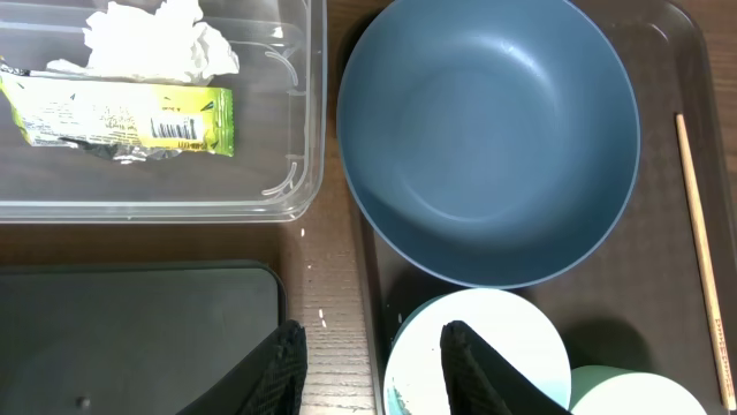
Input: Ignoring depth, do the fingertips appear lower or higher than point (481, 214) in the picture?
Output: Lower.
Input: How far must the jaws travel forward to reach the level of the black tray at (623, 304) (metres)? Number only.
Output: 0.161
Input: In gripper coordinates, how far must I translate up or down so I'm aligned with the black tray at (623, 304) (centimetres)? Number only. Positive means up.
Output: -12.7
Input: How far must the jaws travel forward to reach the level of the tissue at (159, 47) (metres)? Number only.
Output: 0.172
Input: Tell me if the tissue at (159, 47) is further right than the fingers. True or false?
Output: False.
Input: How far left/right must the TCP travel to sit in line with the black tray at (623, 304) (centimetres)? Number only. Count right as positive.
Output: 20.1
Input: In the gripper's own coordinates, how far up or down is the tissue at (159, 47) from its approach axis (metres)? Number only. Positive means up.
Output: 0.061
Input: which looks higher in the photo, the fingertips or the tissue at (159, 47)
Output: The tissue at (159, 47).
